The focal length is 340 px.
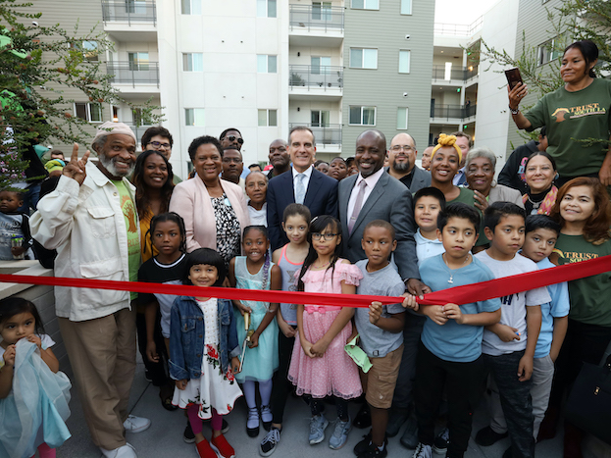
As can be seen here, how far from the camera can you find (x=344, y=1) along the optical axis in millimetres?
18402

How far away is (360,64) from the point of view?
745 inches

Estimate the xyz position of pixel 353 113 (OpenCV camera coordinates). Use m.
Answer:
(2.73, -6.53, 19.25)

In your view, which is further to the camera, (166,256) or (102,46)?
(102,46)

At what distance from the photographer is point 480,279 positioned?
245 cm

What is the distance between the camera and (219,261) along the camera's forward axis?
298 cm

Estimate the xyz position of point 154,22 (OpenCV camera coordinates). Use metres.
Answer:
(-7.64, -10.49, 17.70)

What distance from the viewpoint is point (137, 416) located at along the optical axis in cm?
336

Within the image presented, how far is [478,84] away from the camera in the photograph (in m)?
21.1

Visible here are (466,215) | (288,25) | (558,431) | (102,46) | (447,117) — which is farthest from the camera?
(447,117)

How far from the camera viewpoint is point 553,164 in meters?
3.26

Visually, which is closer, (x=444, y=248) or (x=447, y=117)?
(x=444, y=248)

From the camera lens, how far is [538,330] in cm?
250

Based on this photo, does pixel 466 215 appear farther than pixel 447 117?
No

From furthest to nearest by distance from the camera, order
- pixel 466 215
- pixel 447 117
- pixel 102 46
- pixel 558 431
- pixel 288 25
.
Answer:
1. pixel 447 117
2. pixel 288 25
3. pixel 102 46
4. pixel 558 431
5. pixel 466 215

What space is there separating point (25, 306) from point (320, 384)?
2216 millimetres

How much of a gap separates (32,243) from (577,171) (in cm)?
612

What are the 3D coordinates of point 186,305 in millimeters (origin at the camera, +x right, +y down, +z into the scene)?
(-952, 617, 2800)

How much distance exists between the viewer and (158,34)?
17.1 m

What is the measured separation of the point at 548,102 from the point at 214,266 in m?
3.71

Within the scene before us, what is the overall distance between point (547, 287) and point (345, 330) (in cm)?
161

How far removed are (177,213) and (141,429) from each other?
1.99 m

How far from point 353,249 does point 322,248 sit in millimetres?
463
